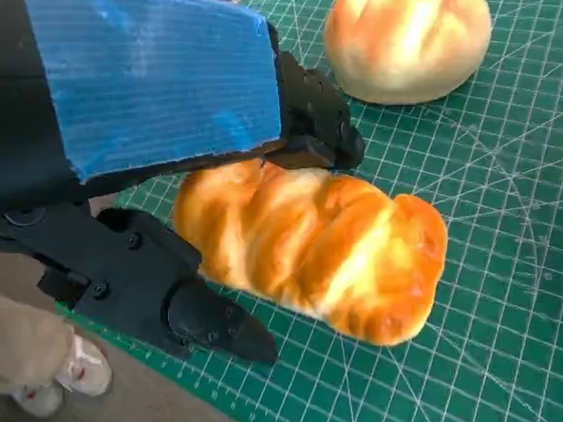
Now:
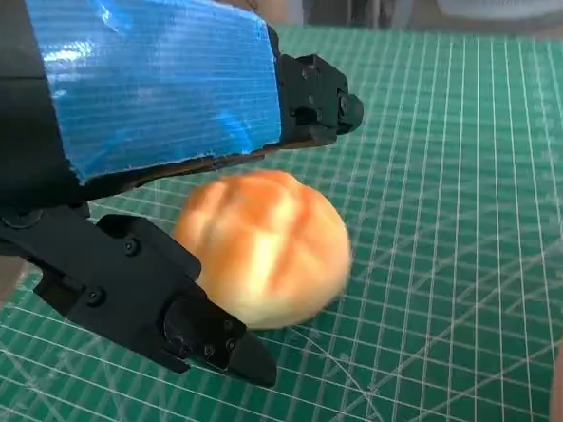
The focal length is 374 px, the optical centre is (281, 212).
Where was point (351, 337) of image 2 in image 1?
[479, 112]
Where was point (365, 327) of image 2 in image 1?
[493, 105]
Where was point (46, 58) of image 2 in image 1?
moved
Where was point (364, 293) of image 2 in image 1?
[493, 79]
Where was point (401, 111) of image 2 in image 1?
out of view
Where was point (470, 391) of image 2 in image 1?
out of view
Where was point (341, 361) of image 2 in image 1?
[469, 129]
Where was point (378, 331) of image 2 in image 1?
[505, 107]
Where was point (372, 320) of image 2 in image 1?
[500, 100]
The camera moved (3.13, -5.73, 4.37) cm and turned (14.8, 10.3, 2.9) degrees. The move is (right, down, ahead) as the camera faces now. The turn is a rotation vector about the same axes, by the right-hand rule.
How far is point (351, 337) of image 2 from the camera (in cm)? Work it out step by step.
Same point in image 1: (479, 112)
Lens distortion: small
Without the rotation = (479, 112) rotated by (-14.8, -10.3, -2.9) degrees = (392, 207)
Shift in y = 207 - 337 = -130 px
Pixels from centre = 207 - 212 = -5 px
Depth = (focal length × move down - pixels from centre × move ahead) / shift = (374 × (-5.73) - (-5) × 4.37) / (-130) = (-2143.02 - (-21.85)) / (-130) = -2121.17 / (-130) = 16.3 cm
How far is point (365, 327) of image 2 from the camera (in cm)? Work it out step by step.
Same point in image 1: (493, 105)
Lens distortion: small
Without the rotation = (493, 105) rotated by (-14.8, -10.3, -2.9) degrees = (403, 201)
Shift in y = 201 - 327 = -126 px
Pixels from centre = 201 - 212 = -11 px
Depth = (focal length × move down - pixels from centre × move ahead) / shift = (374 × (-5.73) - (-11) × 4.37) / (-126) = (-2143.02 - (-48.07)) / (-126) = -2094.95 / (-126) = 16.6 cm
